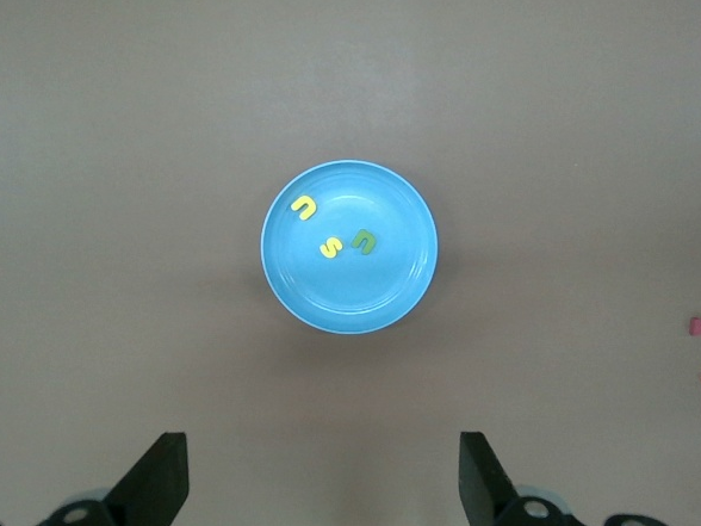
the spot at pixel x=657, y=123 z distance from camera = 510 mm
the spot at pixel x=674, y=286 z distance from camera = 548 mm
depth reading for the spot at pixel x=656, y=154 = 517 mm
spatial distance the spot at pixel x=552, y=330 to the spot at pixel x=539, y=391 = 81 mm
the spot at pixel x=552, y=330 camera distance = 559 mm
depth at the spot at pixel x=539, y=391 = 576 mm
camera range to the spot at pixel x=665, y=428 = 586 mm
